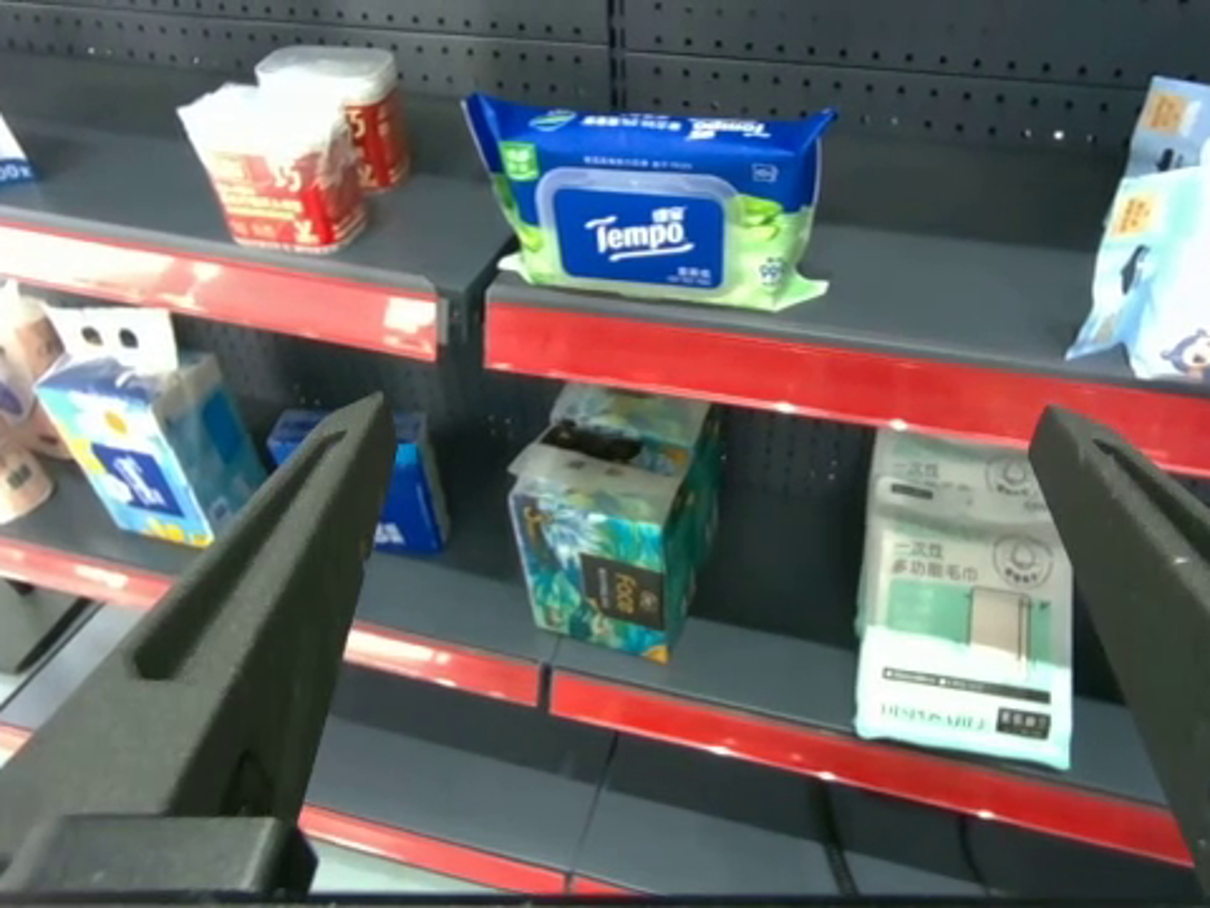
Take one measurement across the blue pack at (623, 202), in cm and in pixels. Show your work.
True size ≈ 17.5 cm
Endpoints: (498, 197), (813, 211)
Apparent size = √((813 - 498)² + (211 - 197)²) = 315 px
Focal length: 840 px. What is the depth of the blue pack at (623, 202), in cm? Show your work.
Distance = focal length × true size / apparent size = 840 × 17.5 / 315 = 46.7 cm
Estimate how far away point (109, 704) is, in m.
0.075
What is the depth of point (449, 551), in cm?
84.0
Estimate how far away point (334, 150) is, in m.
0.485
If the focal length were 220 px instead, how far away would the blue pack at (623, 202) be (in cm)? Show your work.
Distance = focal length × true size / apparent size = 220 × 17.5 / 315 = 12.2 cm
